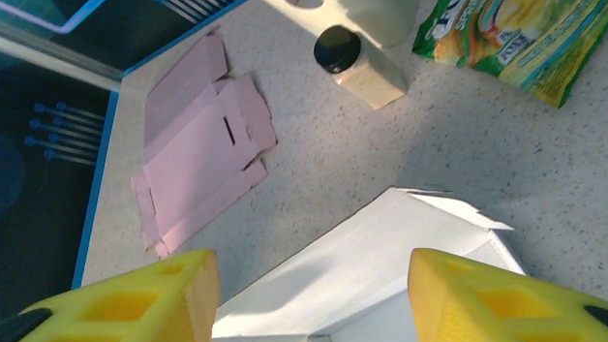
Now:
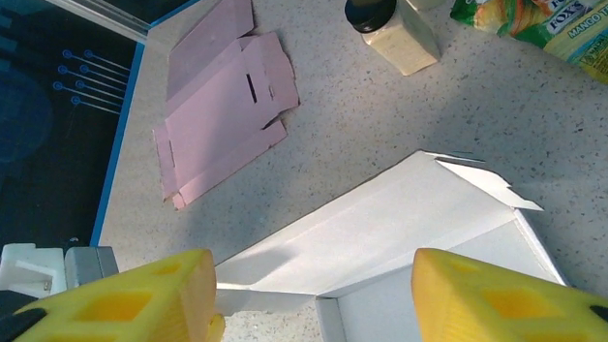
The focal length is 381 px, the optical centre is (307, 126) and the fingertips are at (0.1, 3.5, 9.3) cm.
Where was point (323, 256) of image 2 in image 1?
[313, 293]
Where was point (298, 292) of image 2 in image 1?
[290, 332]
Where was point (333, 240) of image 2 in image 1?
[322, 277]
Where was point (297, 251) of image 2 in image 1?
[287, 290]
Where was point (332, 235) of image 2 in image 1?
[320, 272]
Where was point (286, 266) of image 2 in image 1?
[277, 308]
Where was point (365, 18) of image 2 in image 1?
[333, 60]
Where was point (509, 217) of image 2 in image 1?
[485, 238]
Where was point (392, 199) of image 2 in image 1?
[375, 231]
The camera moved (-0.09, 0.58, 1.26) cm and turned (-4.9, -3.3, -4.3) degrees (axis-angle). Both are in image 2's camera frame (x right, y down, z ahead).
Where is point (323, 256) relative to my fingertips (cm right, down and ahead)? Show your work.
Match in image 1: (313, 293)
Lens distortion: small
Without the rotation = (313, 293) rotated by (4.9, 3.3, 4.3) degrees = (323, 257)
Parallax in y = 257 − 256 = 1 px, too small to triangulate
Depth ≈ 26.9 cm
Right of the camera = (x − centre x) × depth / focal length = (323 − 307) × 26.9 / 381 = 1.1 cm
Down from the camera = (y − centre y) × depth / focal length = (256 − 126) × 26.9 / 381 = 9.2 cm
Offset = (right, down, depth) − fingertips = (1.1, 9.2, 26.9) − (0.1, 3.5, 9.3) = (1.0, 5.7, 17.6) cm
Is that point where the fingertips would close? no
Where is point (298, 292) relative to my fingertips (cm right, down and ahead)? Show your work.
Match in image 1: (290, 332)
Lens distortion: small
Without the rotation = (290, 332) rotated by (4.9, 3.3, 4.3) degrees = (299, 290)
Parallax in y = 290 − 292 = -2 px, too small to triangulate
Depth ≈ 33.0 cm
Right of the camera = (x − centre x) × depth / focal length = (298 − 307) × 33.0 / 381 = -0.8 cm
Down from the camera = (y − centre y) × depth / focal length = (292 − 126) × 33.0 / 381 = 14.4 cm
Offset = (right, down, depth) − fingertips = (-0.8, 14.4, 33.0) − (0.1, 3.5, 9.3) = (-0.9, 10.9, 23.7) cm
Is that point where the fingertips would close? no
